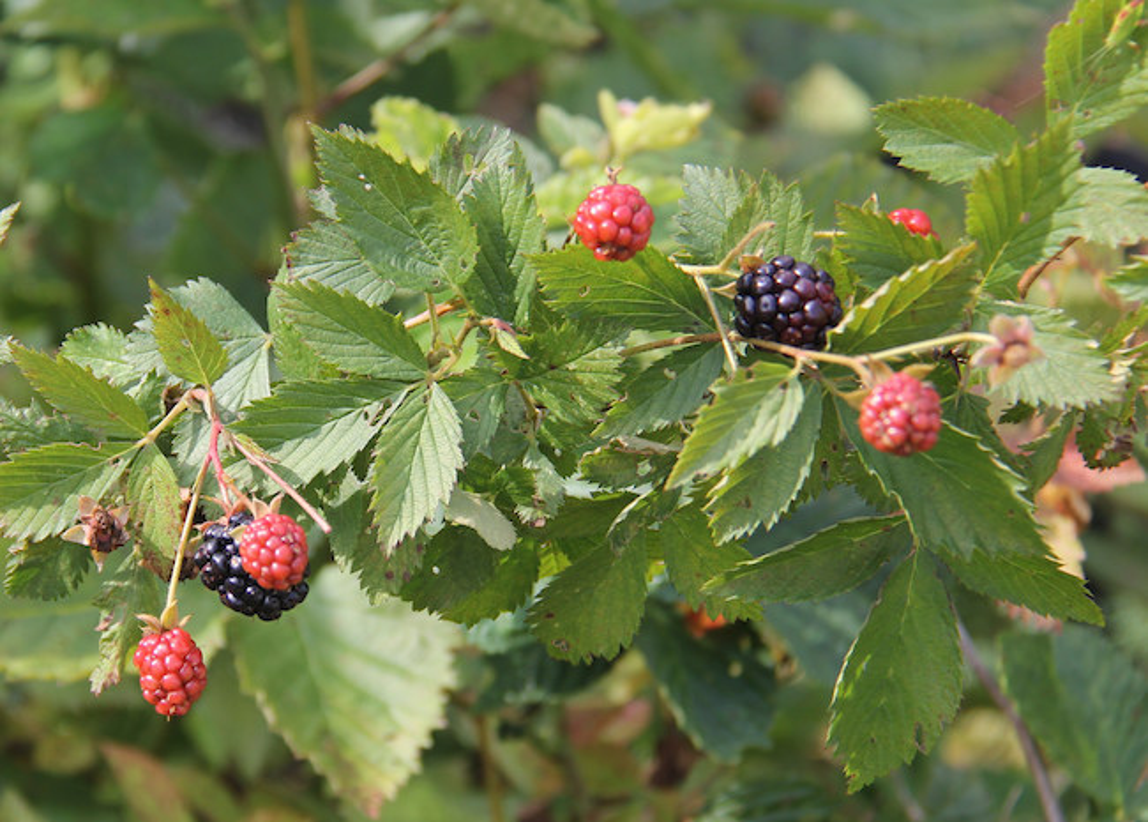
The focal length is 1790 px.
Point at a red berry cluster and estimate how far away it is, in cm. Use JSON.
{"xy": [170, 670], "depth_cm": 30.5}
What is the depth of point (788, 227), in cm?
31.6
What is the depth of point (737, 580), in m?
0.31
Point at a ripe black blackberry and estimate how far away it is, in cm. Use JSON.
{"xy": [239, 580], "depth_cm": 30.3}
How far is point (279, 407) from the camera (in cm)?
30.4
